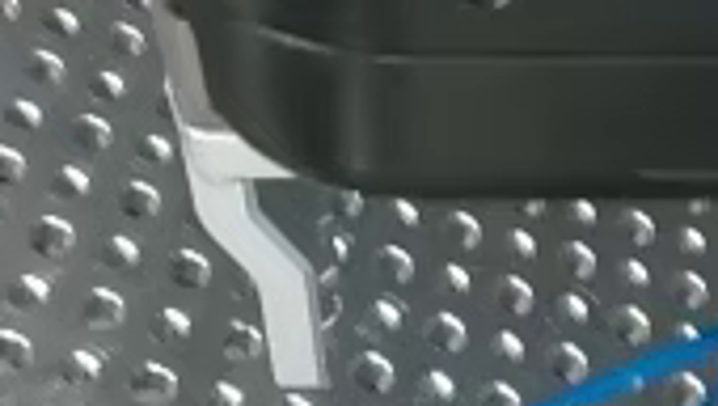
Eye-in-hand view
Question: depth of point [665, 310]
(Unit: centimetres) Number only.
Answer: 29.2

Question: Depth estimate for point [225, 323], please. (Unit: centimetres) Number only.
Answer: 26.7

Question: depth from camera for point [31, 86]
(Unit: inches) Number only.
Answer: 11.5

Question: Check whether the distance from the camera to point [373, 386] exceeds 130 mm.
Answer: Yep.

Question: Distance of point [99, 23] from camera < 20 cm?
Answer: Nope.

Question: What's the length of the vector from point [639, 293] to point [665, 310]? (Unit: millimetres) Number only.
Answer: 7

